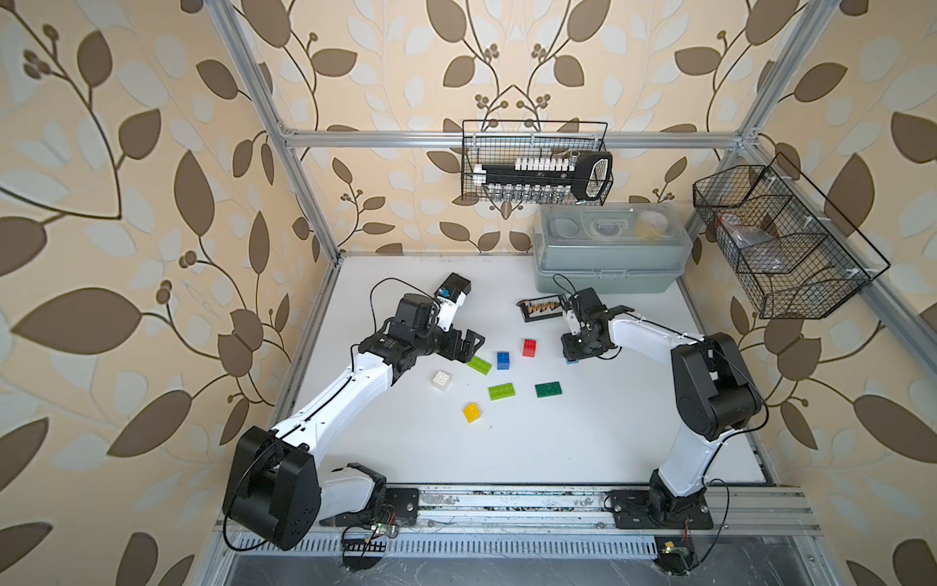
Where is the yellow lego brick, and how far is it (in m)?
(471, 409), 0.869 m
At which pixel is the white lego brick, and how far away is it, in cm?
(441, 380), 90.4 cm
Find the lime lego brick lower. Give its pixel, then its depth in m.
(501, 391), 0.916 m
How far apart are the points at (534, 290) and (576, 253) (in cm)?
19.6
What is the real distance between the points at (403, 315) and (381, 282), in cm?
9.6
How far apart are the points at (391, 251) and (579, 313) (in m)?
0.73
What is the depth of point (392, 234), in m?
1.20
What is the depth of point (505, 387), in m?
0.93
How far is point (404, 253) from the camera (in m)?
1.28
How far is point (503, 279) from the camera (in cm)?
115.5
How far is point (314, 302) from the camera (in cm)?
116.6
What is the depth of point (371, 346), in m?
0.59
